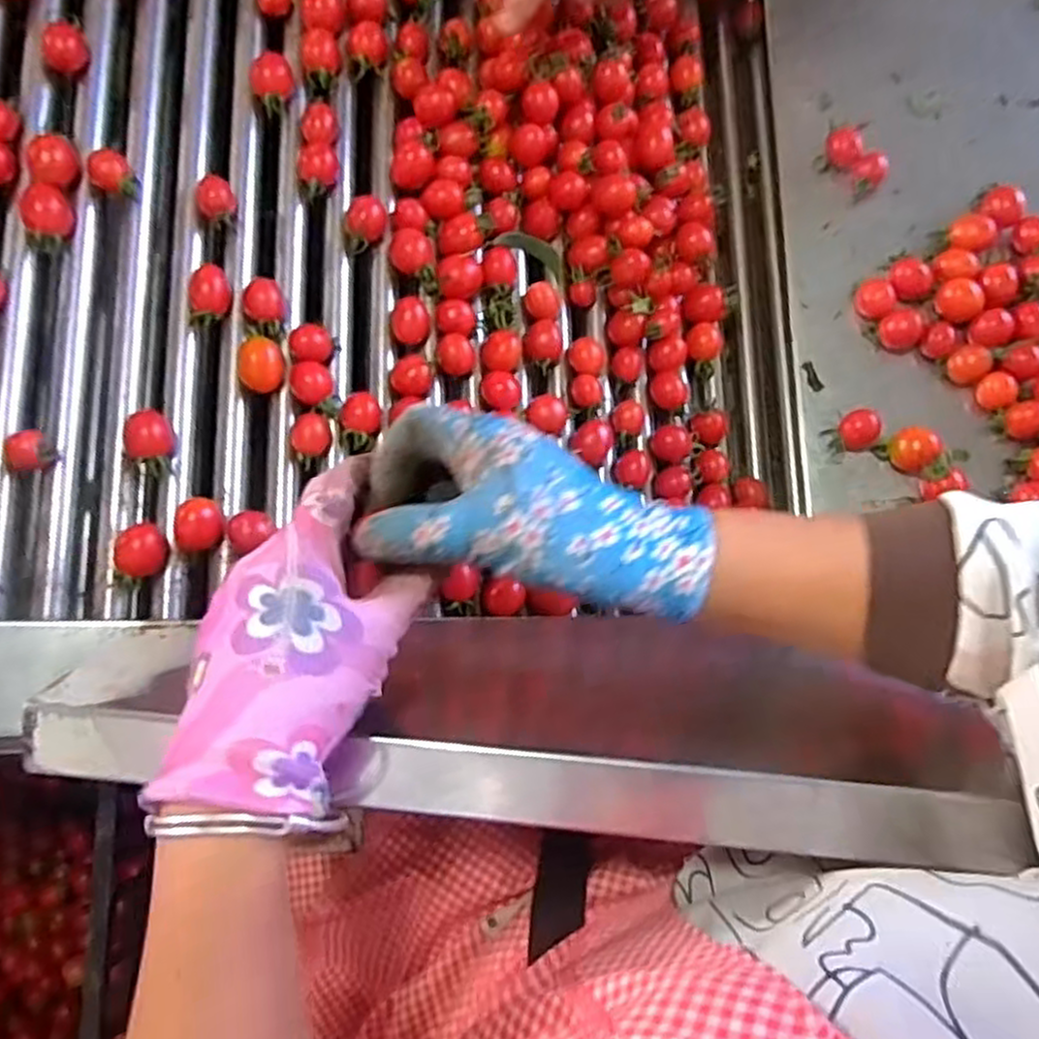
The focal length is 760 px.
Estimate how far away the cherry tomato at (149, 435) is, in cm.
46.3
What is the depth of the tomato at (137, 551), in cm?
45.2
